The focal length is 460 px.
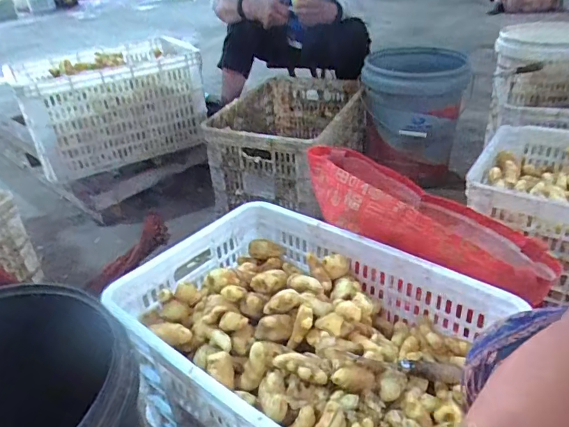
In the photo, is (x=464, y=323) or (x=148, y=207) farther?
(x=148, y=207)

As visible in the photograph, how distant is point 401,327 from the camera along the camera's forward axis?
2.439 feet

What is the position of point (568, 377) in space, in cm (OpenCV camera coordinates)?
(17.3, 10.0, 27.9)

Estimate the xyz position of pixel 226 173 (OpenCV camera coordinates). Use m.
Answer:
(-0.157, -0.108, 1.234)

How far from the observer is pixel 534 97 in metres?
1.531

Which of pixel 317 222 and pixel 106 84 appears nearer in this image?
pixel 317 222

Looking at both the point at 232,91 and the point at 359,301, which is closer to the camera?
the point at 359,301

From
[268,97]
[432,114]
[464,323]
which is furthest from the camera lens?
[268,97]

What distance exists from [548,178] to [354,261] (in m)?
0.573

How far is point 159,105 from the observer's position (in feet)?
4.284

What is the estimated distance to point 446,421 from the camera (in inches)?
23.82

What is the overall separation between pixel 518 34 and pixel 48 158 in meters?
1.654

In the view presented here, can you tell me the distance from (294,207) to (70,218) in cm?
69.2

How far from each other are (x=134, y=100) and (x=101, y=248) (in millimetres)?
426

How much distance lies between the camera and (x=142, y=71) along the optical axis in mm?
1222

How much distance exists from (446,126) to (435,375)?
0.931m

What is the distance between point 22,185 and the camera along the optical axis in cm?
158.8

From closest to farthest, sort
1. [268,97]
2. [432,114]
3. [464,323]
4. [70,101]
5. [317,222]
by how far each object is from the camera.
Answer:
[464,323], [317,222], [70,101], [432,114], [268,97]

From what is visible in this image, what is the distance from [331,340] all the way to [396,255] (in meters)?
0.178

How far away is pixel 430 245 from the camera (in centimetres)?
70.2

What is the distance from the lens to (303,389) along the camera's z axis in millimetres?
613

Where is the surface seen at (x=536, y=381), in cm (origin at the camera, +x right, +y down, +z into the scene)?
(15.5, 10.4, 28.1)

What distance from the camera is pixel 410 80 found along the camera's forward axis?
126.1cm
